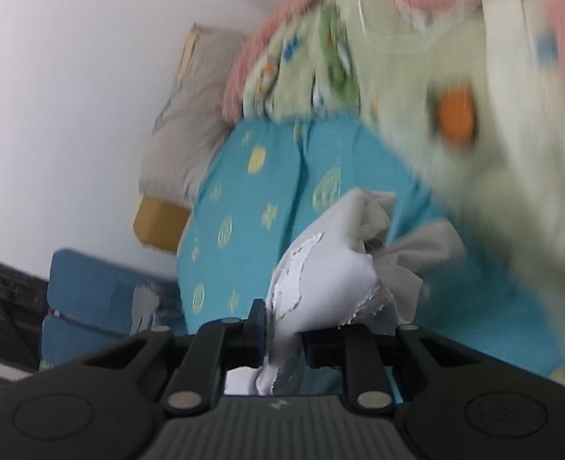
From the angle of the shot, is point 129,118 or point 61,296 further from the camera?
point 61,296

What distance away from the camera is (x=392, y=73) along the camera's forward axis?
11.23 inches

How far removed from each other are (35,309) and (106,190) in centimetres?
90.0

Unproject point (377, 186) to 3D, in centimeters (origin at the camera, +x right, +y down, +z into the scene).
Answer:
(13.7, -6.2, 45.0)

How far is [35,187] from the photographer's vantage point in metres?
1.121

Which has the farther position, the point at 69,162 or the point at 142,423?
the point at 69,162

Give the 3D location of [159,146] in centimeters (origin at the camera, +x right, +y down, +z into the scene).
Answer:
(-45.3, -30.7, 110.6)

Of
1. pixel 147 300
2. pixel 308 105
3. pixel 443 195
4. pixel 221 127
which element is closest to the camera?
pixel 443 195

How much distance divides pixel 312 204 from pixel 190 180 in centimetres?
66.1

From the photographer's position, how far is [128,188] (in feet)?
4.223

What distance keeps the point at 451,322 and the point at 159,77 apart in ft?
4.261

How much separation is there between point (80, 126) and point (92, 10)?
1.639ft

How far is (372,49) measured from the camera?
1.032 feet

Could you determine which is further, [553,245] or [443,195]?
[443,195]

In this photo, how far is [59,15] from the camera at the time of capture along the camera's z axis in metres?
0.862

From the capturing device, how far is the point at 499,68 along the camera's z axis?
0.521 ft

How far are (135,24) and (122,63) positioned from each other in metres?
0.174

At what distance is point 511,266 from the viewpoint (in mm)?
231

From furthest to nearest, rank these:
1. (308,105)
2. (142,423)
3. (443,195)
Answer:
(308,105) → (443,195) → (142,423)

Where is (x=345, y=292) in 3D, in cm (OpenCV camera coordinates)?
(2.0, 1.9, 9.8)

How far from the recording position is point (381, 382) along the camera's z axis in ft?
0.204

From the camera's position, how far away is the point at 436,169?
0.267 meters

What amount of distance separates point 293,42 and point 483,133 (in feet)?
1.719
